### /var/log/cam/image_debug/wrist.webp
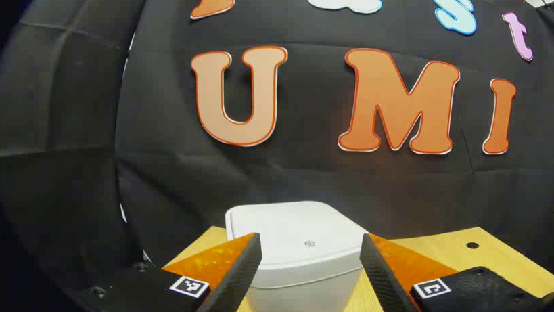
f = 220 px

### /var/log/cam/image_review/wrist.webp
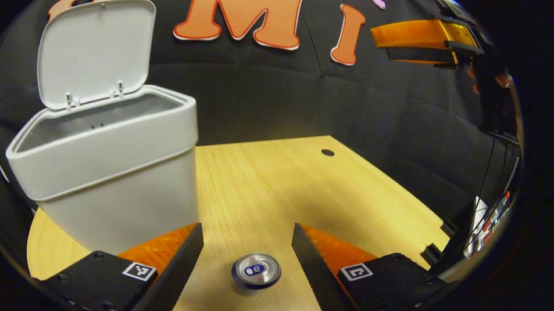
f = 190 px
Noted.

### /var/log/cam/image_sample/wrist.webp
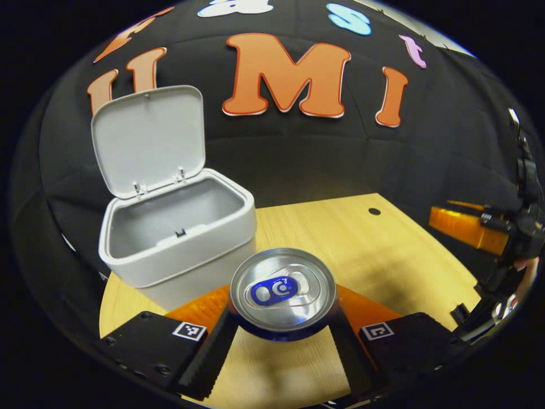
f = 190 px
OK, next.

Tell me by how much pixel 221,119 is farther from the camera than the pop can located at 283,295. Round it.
About 0.34 m.

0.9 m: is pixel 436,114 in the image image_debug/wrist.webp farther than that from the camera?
no

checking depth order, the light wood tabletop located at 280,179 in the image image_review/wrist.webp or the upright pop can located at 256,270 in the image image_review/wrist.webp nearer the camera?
The upright pop can, I think.

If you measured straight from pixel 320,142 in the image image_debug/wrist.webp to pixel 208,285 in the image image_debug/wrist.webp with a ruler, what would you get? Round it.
0.55 m or so.

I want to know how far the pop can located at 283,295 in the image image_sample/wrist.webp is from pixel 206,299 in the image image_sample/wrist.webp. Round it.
0.06 m

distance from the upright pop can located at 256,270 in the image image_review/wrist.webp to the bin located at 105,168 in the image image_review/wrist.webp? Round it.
My estimate is 0.24 m.

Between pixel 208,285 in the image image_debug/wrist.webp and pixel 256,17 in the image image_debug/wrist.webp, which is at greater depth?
The more distant is pixel 256,17 in the image image_debug/wrist.webp.

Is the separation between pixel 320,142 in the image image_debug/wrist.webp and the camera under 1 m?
yes

